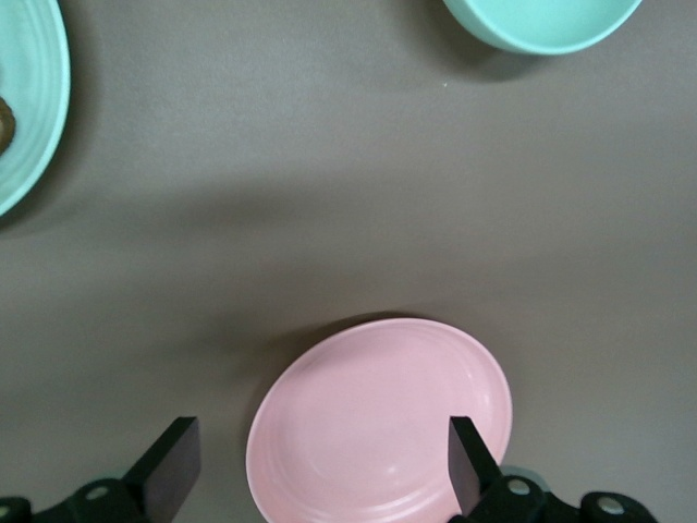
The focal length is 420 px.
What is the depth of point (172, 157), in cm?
23.9
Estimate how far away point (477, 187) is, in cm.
28.9
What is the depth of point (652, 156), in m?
0.32
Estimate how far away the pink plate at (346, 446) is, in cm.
31.3
